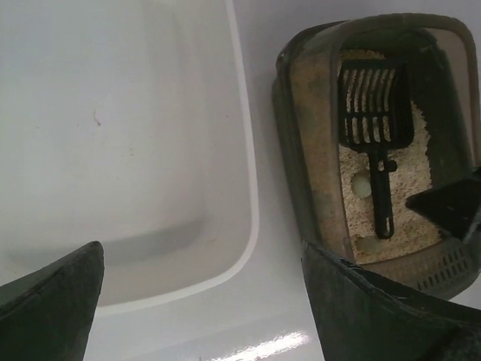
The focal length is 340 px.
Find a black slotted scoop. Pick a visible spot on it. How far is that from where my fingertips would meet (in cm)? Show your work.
Where the fingertips would meet: at (201, 250), depth: about 14.9 cm
Black slotted scoop: at (375, 121), depth: about 44.6 cm
Forward = object depth - fingertip depth = 44.6 - 14.9 = 29.7 cm
Right of the fingertips: about 22.8 cm
Down from the fingertips: about -13.4 cm
Straight-line distance = sqrt(forward^2 + right^2 + down^2) = sqrt(29.7^2 + 22.8^2 + (-13.4)^2) = 39.8 cm
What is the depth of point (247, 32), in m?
0.425
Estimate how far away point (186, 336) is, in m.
0.380
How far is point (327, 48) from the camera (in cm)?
33.0
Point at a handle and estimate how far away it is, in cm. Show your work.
Position in the image: (381, 166)
Edges: (381, 150), (389, 238)
Size in pixels = sqrt((389 - 381)^2 + (238 - 150)^2) = 88 px
True size: about 11.5 cm
Distance = focal length * true size / size in pixels = 340 * 11.5 / 88 = 44.4 cm
